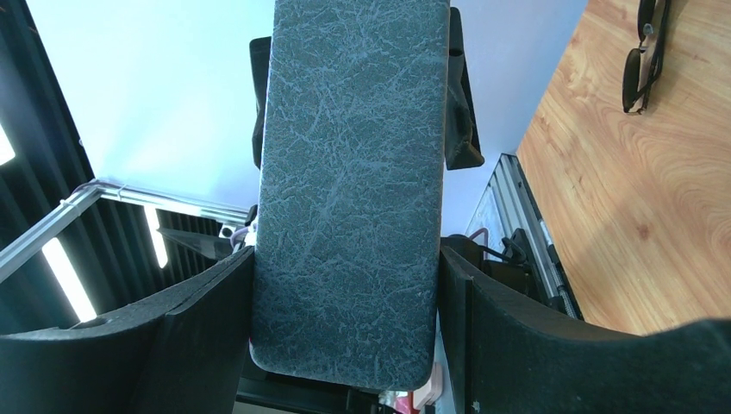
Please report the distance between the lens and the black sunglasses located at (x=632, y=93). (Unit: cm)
35.4 cm
